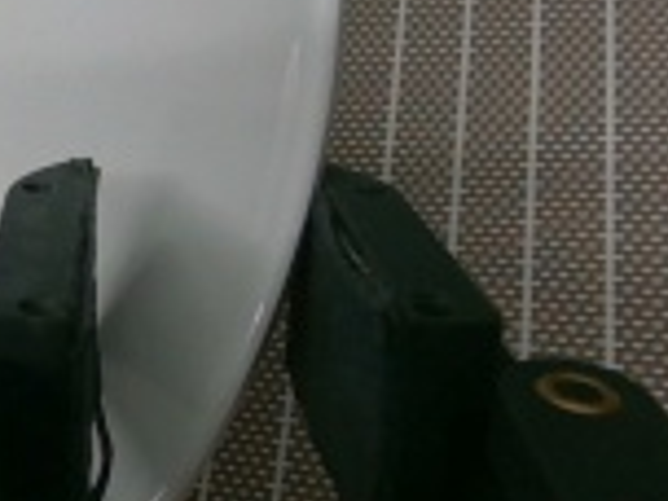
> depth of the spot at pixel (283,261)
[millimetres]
88
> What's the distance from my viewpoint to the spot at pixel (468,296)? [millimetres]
76
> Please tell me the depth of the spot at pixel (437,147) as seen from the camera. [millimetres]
188
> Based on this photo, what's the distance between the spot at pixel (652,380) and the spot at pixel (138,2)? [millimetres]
109
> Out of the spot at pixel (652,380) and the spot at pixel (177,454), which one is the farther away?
spot at pixel (652,380)
